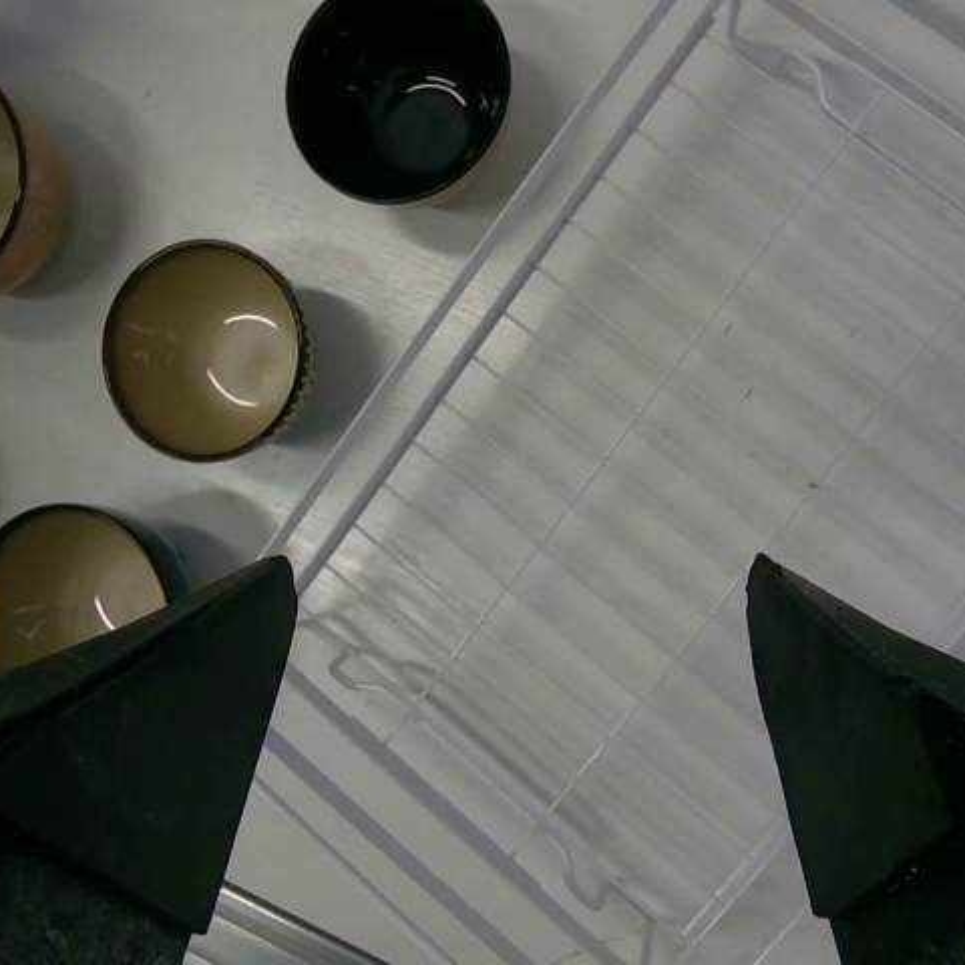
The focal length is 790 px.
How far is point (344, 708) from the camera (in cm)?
45.1
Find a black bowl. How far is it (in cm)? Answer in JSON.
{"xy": [397, 81], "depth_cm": 41.6}
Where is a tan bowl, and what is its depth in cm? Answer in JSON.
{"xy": [210, 352], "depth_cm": 44.7}
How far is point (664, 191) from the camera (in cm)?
41.3
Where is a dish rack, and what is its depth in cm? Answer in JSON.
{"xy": [821, 326], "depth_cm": 40.1}
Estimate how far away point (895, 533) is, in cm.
39.7
